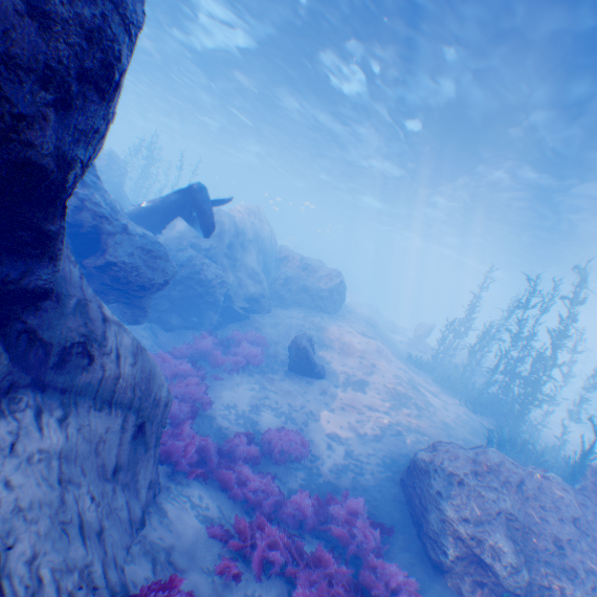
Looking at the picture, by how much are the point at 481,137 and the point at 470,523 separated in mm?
17487

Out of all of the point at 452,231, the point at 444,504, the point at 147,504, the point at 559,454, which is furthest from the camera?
the point at 452,231

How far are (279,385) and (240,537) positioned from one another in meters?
6.92

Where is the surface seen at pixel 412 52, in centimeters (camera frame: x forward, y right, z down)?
(1369, 459, -995)

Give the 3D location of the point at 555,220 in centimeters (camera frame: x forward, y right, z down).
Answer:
(2294, 1746, -529)

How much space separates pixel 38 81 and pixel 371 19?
14.6m

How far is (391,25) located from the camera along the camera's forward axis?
12799 mm

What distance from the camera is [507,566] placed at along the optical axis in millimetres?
6626

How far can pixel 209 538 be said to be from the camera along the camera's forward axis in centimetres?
596

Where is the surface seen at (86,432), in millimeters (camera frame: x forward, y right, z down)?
(4278, -2730, 1719)

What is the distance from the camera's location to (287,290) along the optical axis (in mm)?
20593

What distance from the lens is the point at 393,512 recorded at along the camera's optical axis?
8566 mm

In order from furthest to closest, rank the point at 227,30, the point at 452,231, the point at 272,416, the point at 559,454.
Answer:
1. the point at 452,231
2. the point at 227,30
3. the point at 559,454
4. the point at 272,416

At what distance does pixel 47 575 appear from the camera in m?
2.92

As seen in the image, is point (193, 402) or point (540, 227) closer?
point (193, 402)

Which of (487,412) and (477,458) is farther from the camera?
(487,412)

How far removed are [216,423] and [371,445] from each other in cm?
499

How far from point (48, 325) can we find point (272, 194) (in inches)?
2639

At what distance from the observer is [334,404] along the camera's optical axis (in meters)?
12.5

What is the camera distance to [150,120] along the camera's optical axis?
49775 mm

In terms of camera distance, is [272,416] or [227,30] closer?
[272,416]

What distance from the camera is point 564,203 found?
20.2 metres

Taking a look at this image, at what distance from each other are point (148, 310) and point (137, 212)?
16.9ft
